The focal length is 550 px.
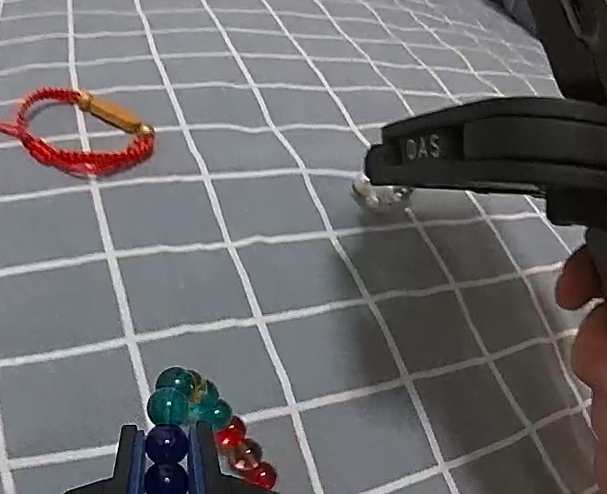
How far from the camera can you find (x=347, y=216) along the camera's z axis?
10.15 inches

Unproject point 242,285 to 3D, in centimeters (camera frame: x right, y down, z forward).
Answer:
(-2.4, 1.5, 21.2)

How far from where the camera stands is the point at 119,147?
242 millimetres

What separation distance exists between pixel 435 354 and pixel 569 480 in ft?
0.27

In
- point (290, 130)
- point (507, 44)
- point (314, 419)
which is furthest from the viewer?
point (507, 44)

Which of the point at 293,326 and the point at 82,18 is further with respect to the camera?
the point at 82,18

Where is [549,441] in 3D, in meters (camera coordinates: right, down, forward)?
(0.111, 0.077, 0.212)

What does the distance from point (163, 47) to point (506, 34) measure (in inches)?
15.52

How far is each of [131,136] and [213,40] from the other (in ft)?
0.40

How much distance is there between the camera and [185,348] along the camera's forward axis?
0.613 feet

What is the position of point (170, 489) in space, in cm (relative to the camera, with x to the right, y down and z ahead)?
(-2.6, 5.1, 10.6)

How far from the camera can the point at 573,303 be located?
0.15 meters

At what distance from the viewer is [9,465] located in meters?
0.14

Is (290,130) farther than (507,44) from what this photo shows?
No

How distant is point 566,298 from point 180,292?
135mm

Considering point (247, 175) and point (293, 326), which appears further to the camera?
point (247, 175)

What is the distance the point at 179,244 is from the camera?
0.705 ft

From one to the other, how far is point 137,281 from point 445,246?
0.15 metres

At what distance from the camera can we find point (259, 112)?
29.3cm

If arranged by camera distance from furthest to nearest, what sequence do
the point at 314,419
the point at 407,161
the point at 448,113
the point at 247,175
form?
the point at 247,175
the point at 314,419
the point at 407,161
the point at 448,113

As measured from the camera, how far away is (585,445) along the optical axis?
0.710 feet

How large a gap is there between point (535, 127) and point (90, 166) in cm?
18.1

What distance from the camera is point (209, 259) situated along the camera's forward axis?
8.48 inches
